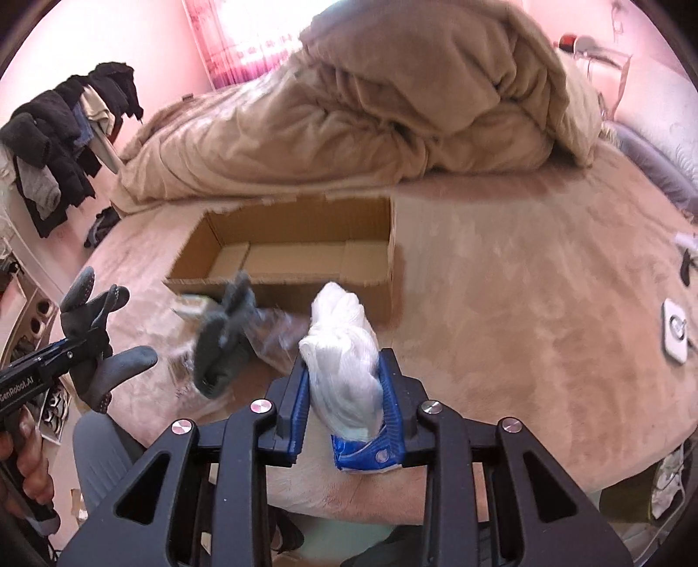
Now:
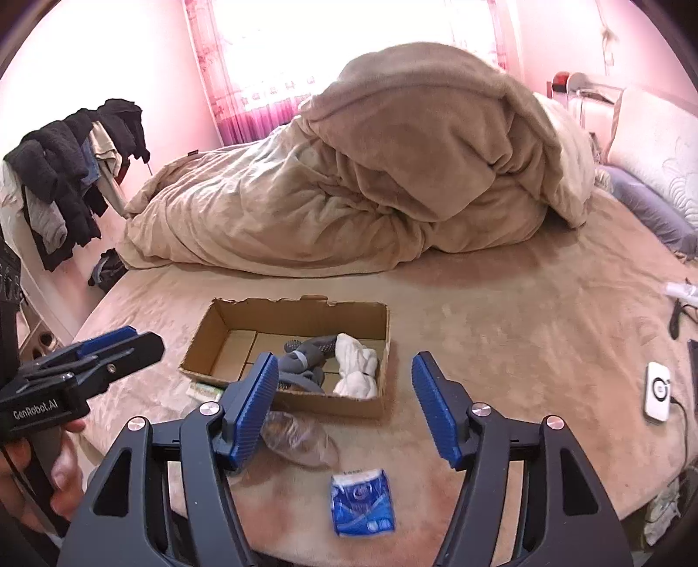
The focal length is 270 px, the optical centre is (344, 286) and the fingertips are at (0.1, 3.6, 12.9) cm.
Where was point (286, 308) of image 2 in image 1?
[282, 212]
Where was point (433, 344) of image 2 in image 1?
[441, 249]
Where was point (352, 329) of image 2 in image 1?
[353, 231]
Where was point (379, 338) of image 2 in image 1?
[383, 238]
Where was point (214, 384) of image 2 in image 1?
[203, 291]
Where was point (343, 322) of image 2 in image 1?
[342, 224]
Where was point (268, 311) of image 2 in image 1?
[262, 217]
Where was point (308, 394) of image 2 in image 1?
[304, 283]
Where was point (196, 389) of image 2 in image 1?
[180, 301]
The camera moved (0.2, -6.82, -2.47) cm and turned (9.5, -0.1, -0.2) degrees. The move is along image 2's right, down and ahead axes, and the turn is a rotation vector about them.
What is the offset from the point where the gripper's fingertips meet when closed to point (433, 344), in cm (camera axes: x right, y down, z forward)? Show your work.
In image 1: (441, 249)
Lens distortion: too large to triangulate
Depth ≈ 33.7 cm
Right of the camera ≈ 11.7 cm
Down from the camera ≈ 7.8 cm
Offset = (right, down, depth) - fingertips = (11.7, 7.8, 33.7) - (0.1, 3.6, 12.9) = (11.6, 4.2, 20.8) cm
Would the fingertips close on that exact spot? no
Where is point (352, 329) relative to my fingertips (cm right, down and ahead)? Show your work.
In image 1: (353, 231)
Lens distortion: small
Without the rotation = (353, 231) rotated by (-9.5, 0.1, 0.2) degrees = (353, 277)
Shift in y = 277 - 329 = -52 px
Pixels from centre = 277 - 286 = -9 px
Depth = (focal length * move down - pixels from centre * move ahead) / shift = (270 * (-6.82) - (-9) * (-2.47)) / (-52) = (-1841.4 - 22.23) / (-52) = -1863.63 / (-52) = 35.8 cm
Right of the camera = (x - centre x) * depth / focal length = (352 - 344) * 35.8 / 270 = 1.1 cm
Down from the camera = (y - centre y) * depth / focal length = (329 - 286) * 35.8 / 270 = 5.7 cm
Offset = (right, down, depth) - fingertips = (1.1, 5.7, 35.8) - (0.1, 3.6, 12.9) = (1.0, 2.1, 22.9) cm
Would the fingertips close on that exact spot? no
